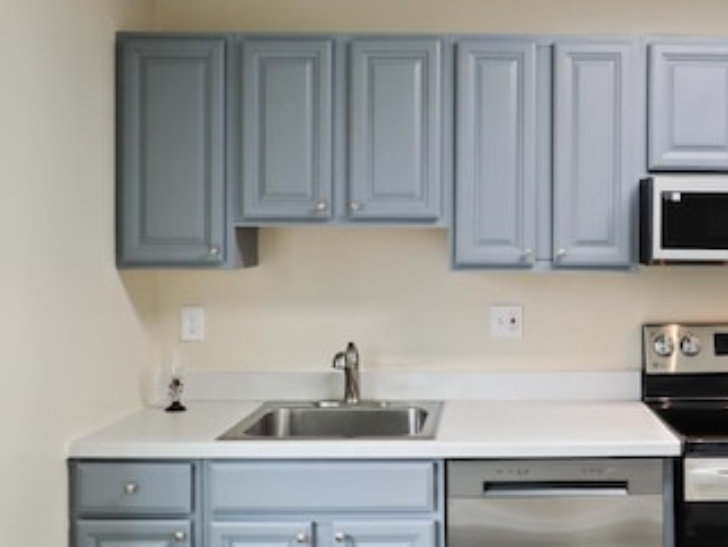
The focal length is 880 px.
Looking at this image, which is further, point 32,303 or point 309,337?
point 309,337

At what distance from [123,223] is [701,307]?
6.50 feet

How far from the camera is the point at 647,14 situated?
2996mm

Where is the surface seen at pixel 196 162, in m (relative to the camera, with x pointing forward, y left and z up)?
(2.91, 0.52, 0.36)

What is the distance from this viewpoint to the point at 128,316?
3.02 meters

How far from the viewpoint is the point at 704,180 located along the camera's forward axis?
103 inches

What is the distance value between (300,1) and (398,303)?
3.66ft

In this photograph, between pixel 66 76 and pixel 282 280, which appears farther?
pixel 282 280

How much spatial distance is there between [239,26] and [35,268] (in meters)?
1.21

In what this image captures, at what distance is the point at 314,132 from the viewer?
286cm

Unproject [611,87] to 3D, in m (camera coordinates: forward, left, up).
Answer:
(2.76, -0.80, 0.60)

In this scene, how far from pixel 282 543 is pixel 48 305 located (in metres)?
0.91

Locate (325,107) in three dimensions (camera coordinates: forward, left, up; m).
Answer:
(2.85, 0.12, 0.53)

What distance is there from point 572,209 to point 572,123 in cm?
28

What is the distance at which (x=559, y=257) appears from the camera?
9.19ft

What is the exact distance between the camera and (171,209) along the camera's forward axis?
292 cm

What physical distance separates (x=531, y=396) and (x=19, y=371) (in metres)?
1.63

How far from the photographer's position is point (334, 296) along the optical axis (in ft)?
10.5

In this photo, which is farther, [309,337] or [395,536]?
[309,337]

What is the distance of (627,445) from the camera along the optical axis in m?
2.41

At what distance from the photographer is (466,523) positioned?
250cm
